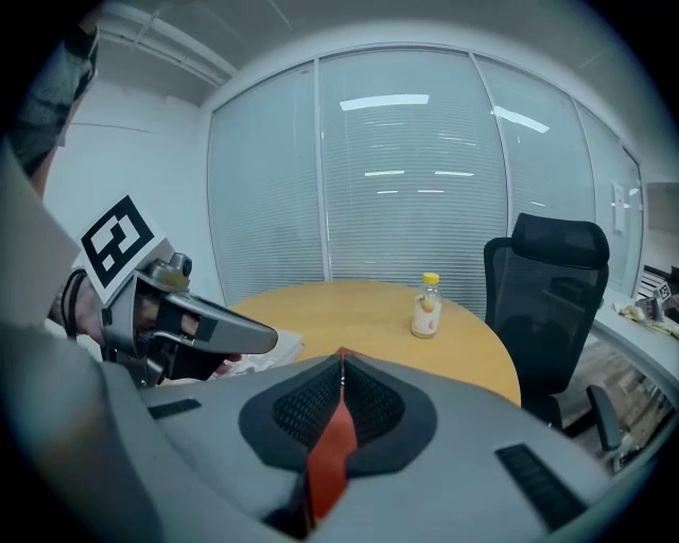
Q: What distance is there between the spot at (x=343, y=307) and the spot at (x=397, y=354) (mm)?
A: Around 300 mm, point to point.
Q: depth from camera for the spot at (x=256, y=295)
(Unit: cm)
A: 77.3 cm or so.
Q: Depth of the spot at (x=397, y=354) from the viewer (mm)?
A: The depth is 339 mm.
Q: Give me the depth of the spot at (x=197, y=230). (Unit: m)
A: It's about 1.119 m away.
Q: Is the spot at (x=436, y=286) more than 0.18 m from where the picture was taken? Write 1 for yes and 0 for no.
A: 1
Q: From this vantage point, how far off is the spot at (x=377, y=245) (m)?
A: The depth is 0.889 m.
